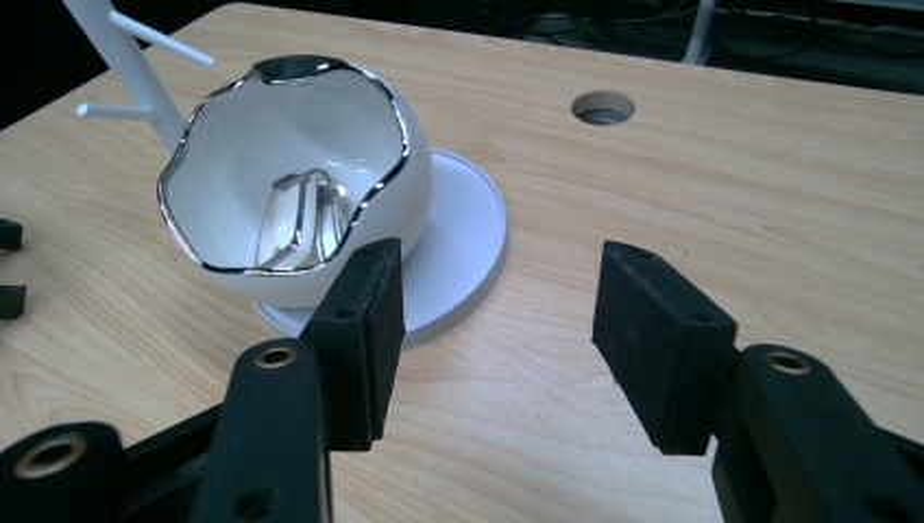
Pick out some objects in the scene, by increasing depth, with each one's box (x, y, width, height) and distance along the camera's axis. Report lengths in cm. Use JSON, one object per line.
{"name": "white mug tree", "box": [63, 0, 151, 150], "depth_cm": 26.1}
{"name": "white ceramic bowl", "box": [157, 54, 274, 253], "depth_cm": 30.1}

